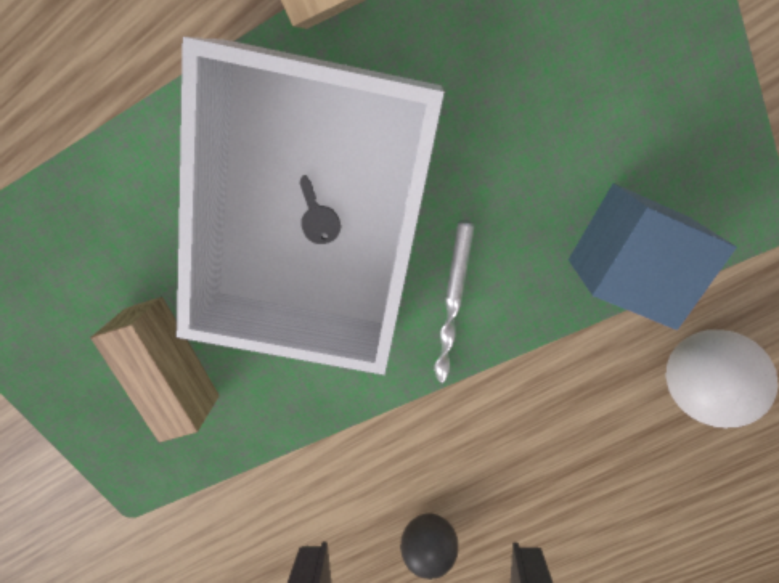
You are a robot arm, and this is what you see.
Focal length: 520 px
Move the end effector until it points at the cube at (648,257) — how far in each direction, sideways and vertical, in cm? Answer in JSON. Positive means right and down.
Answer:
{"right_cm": 11.1, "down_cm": -2.5}
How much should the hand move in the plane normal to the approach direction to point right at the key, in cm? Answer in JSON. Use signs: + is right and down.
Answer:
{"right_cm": -5.9, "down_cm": -3.3}
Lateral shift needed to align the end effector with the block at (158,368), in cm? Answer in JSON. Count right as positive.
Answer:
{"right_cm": -15.4}
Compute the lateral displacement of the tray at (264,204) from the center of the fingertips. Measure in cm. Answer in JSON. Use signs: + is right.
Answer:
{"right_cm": -9.1}
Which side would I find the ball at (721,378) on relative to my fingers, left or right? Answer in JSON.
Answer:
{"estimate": "right"}
